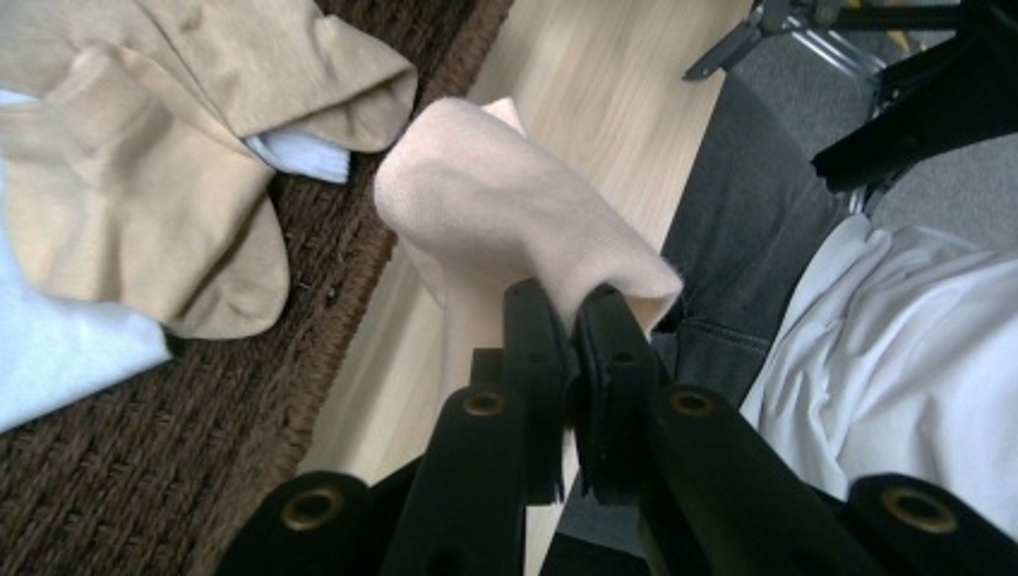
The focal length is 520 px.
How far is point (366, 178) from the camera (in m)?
0.26
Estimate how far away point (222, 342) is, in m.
0.24
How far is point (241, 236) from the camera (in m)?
0.24
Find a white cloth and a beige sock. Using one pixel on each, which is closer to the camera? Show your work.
White cloth: at (882, 397), depth ≈ 34.5 cm
Beige sock: at (142, 226), depth ≈ 20.7 cm
Compare the depths: 20.7 < 34.5
Answer: beige sock
